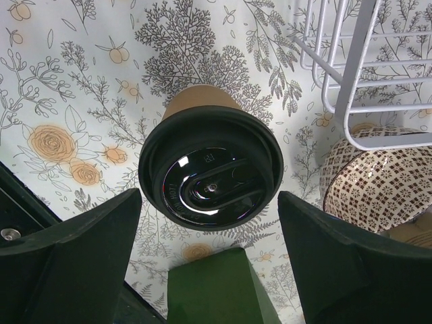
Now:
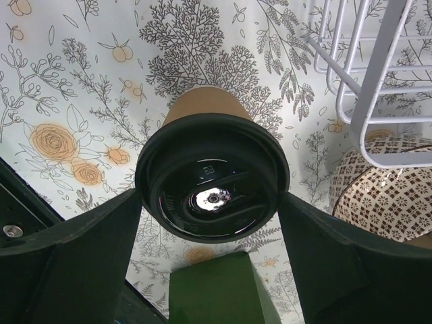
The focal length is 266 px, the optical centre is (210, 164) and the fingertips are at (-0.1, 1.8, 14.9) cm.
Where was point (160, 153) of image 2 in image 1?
[162, 144]
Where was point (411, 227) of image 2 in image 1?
[397, 214]
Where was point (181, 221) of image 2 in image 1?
[184, 210]
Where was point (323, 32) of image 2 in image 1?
[307, 31]
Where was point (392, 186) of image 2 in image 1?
[378, 176]
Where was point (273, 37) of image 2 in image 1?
[261, 37]
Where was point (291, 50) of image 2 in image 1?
[278, 49]
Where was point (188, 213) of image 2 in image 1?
[190, 201]
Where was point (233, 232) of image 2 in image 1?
[233, 219]
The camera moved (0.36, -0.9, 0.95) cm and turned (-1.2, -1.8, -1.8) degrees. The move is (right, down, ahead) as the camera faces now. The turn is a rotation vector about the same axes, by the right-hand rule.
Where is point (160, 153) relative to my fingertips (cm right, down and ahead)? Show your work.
In image 1: (162, 144)
Lens distortion: small
With the camera's turn undone = (162, 144) rotated by (1.2, 1.8, 1.8) degrees = (171, 137)
Disparity in y = 137 − 153 = -16 px
Pixels from centre = 137 − 164 = -27 px
Depth = (focal length × move down − pixels from centre × move ahead) ÷ disparity = (266 × (-0.9) − (-27) × 0.95) ÷ (-16) = (-239.4 − (-25.65)) ÷ (-16) = -213.75 ÷ (-16) = 13.4 cm
Right of the camera = (x − centre x) × depth ÷ focal length = (160 − 210) × 13.4 ÷ 266 = -2.5 cm
Down from the camera = (y − centre y) × depth ÷ focal length = (153 − 164) × 13.4 ÷ 266 = -0.6 cm
Offset = (right, down, depth) − fingertips = (-2.5, -0.6, 13.4) − (-0.1, 1.8, 14.9) = (-2.4, -2.4, -1.5) cm
If I closed now, would that point be between the fingertips? no
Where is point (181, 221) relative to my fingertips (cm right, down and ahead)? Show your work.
In image 1: (184, 210)
Lens distortion: small
With the camera's turn undone = (184, 210) rotated by (1.2, 1.8, 1.8) degrees = (191, 203)
Disparity in y = 203 − 221 = -18 px
Pixels from centre = 203 − 164 = 39 px
Depth = (focal length × move down − pixels from centre × move ahead) ÷ disparity = (266 × (-0.9) − 39 × 0.95) ÷ (-18) = (-239.4 − 37.05) ÷ (-18) = -276.45 ÷ (-18) = 15.4 cm
Right of the camera = (x − centre x) × depth ÷ focal length = (181 − 210) × 15.4 ÷ 266 = -1.7 cm
Down from the camera = (y − centre y) × depth ÷ focal length = (221 − 164) × 15.4 ÷ 266 = 3.3 cm
Offset = (right, down, depth) − fingertips = (-1.7, 3.3, 15.4) − (-0.1, 1.8, 14.9) = (-1.6, 1.5, 0.5) cm
If I closed now, would that point be between the fingertips? maybe
